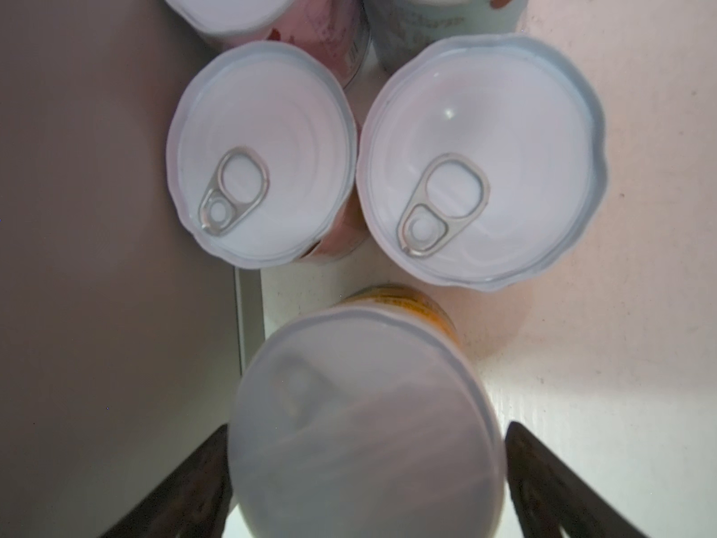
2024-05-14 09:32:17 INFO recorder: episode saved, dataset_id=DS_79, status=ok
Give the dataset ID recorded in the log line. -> DS_79
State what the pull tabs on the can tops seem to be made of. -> Silvery metal
Can you tell me which is farther away, the surface at x=261, y=202 or the counter located at x=670, y=269? -> The counter located at x=670, y=269, it's more distant.
Give the depth of the surface at x=351, y=292 relative to the camera. [centimeters] Round it. -> The camera is 17 cm from the surface at x=351, y=292.
quick q: the surface at x=93, y=219 under 4 cm from the cam? -> no
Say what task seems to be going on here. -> The gripper seems to be picking up or placing a lidded container near some other cans.
Determine whether the surface at x=635, y=86 is positioned farther from the camera than the surface at x=519, y=441. -> yes
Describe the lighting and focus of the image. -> The image is dim and somewhat soft, with a shadowy left side.
